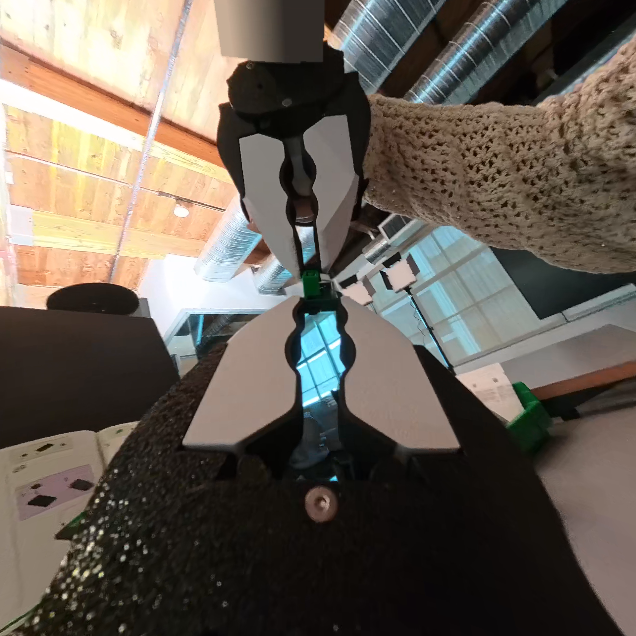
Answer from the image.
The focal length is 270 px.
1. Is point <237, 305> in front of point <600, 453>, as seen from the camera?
No.
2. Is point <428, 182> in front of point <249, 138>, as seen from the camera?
No.
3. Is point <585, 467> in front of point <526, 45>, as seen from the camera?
Yes.
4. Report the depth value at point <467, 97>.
It's 2161 millimeters away.
